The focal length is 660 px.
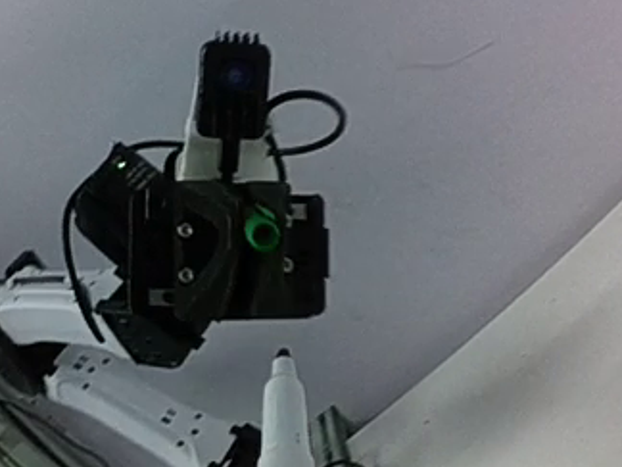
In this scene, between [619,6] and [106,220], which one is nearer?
[106,220]

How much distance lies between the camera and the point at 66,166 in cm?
73.0

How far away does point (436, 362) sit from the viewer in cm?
84.4

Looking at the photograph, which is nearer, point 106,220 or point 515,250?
point 106,220

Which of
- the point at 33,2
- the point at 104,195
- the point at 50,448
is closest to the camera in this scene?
the point at 104,195

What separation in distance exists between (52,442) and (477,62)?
72.5 cm

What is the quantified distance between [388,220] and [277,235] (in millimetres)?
527

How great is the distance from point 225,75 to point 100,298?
23.4 centimetres

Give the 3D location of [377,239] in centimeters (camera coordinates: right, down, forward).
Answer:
(7.9, 0.7, 79.0)

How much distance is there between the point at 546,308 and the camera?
72.6 cm

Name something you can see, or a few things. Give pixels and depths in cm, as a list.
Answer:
- marker [287, 462]: 10.5 cm

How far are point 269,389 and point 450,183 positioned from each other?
684 millimetres

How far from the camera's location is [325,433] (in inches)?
32.20

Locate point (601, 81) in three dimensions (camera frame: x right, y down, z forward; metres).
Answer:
(0.368, -0.190, 0.768)

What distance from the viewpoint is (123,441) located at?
2.722ft

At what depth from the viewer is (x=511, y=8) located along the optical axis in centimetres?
73.4

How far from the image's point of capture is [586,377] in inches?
23.17

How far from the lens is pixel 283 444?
0.110m
